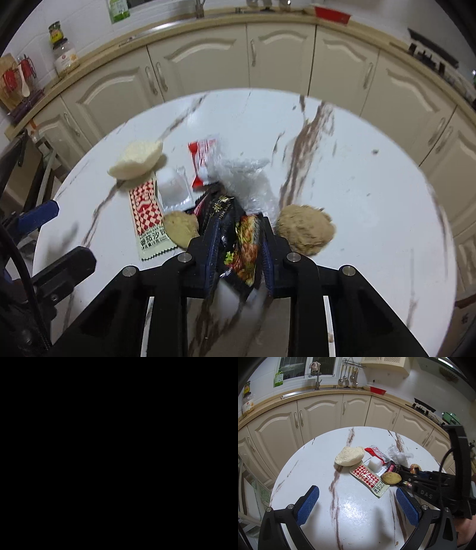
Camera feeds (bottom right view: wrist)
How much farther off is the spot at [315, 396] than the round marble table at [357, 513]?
38.9cm.
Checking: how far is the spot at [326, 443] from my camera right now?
26.1cm.
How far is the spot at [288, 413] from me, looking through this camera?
48.0cm.
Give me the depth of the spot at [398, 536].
12.6cm.
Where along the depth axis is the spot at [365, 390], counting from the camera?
122.6cm.
